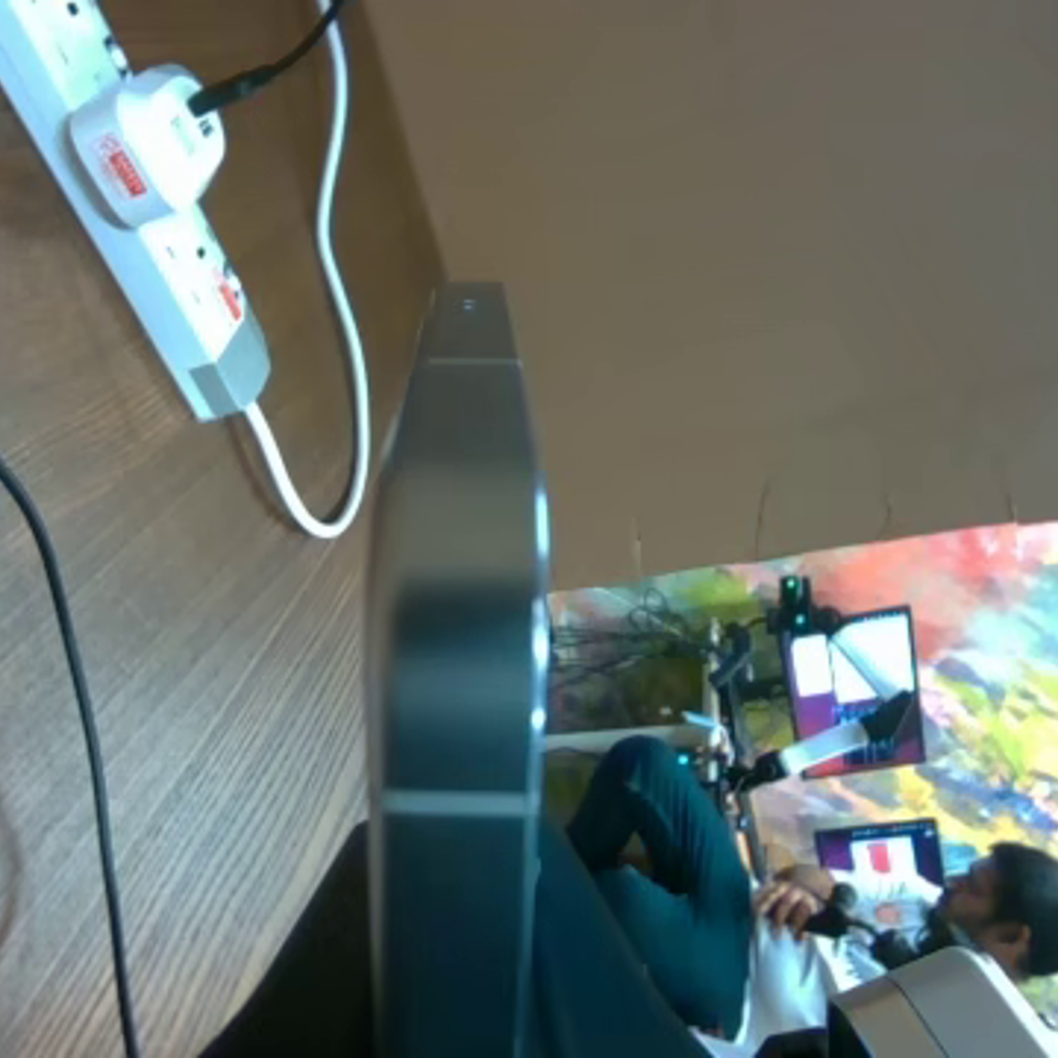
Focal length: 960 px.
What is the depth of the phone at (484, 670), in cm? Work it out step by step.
True size: about 1.0 cm
Endpoints: (374, 670), (545, 670)
Size in pixels = 545 - 374 = 171 px
Depth = focal length * true size / size in pixels = 960 * 1.0 / 171 = 5.6 cm
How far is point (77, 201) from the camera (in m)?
0.393
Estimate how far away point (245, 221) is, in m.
0.530
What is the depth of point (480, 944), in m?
0.061
